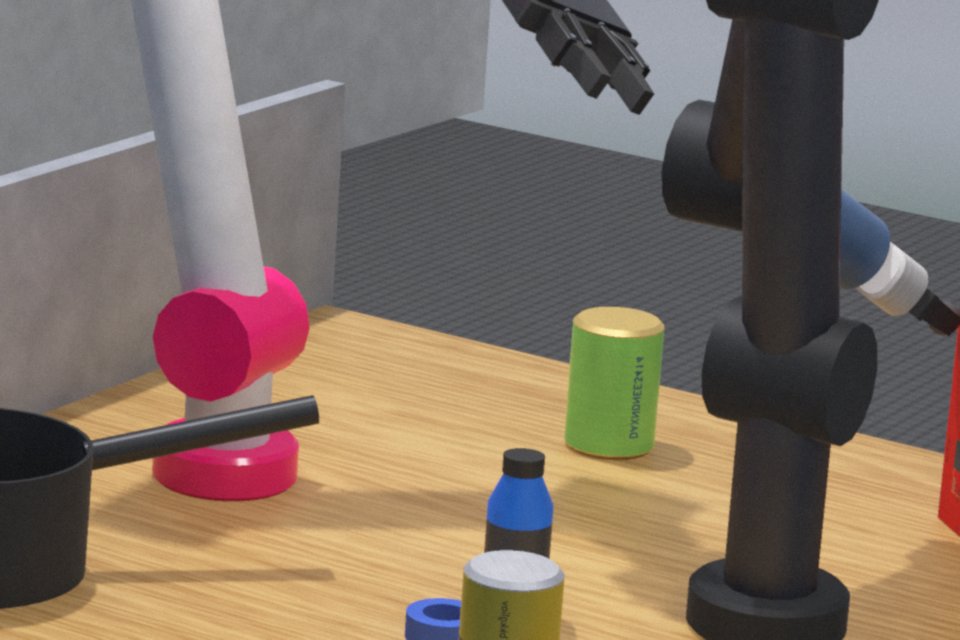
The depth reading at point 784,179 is 2.54 metres.
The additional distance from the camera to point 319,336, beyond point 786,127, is 0.78 metres.
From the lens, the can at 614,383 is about 3.01 metres away.
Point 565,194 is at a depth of 7.44 metres.
